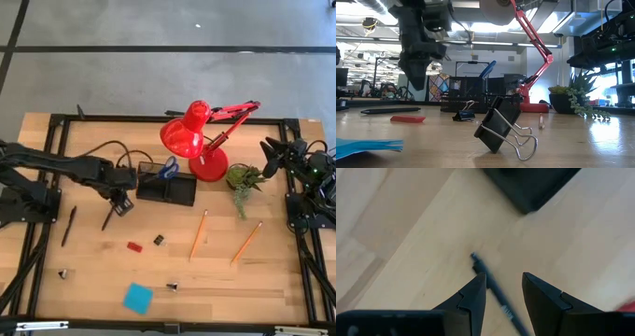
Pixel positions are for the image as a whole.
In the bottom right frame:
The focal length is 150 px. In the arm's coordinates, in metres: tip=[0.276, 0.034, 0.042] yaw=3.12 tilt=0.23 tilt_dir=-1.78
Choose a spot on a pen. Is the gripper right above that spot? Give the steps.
Pen: pixel (495, 291)
Where the gripper would land: (494, 265)
Error right in the image ~ 0.001 m
Error up in the image ~ -0.028 m
Image right, in the arm's axes = (cos(yaw), sin(yaw)) = (cos(3.12), sin(3.12)) = (-1.000, 0.022)
Image up, in the arm's axes = (-sin(yaw), cos(yaw)) = (-0.022, -1.000)
Move = error right * image right + error up * image up = 0.001 * (-1.000, 0.022) + (-0.028) * (-0.022, -1.000) = (0.000, 0.028) m
New position = tip + move = (0.276, 0.034) + (0.000, 0.028) = (0.276, 0.062) m
Length of the move = sqrt(0.000**2 + 0.028**2) = 0.028 m
Lined up (within 0.02 m)? 0.028 >= 0.02, so no
